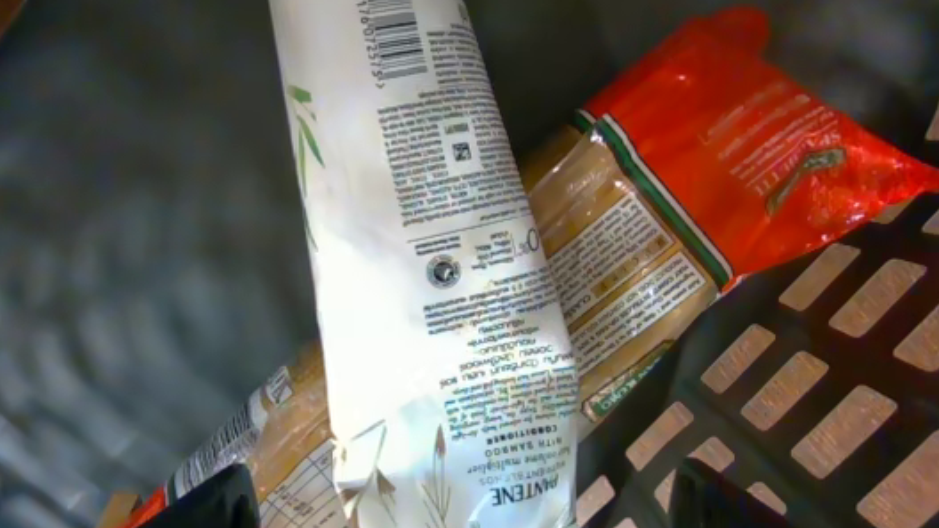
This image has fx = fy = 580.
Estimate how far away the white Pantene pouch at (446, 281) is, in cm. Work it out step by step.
True span ≈ 6.0 cm
Endpoints: (318, 298), (547, 269)
Span in pixels = sqrt((547 - 318)^2 + (298 - 269)^2) = 231 px
Distance from the camera = focal length * true span / span in pixels = 580 * 6.0 / 231 = 15.1 cm
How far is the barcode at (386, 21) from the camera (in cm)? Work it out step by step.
True span ≈ 1.2 cm
Endpoints: (365, 26), (414, 16)
Span in pixels = sqrt((414 - 365)^2 + (26 - 16)^2) = 50 px
Distance from the camera = focal length * true span / span in pixels = 580 * 1.2 / 50 = 13.9 cm
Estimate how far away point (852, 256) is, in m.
0.175
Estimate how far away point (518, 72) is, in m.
0.190
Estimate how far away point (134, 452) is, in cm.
21.4
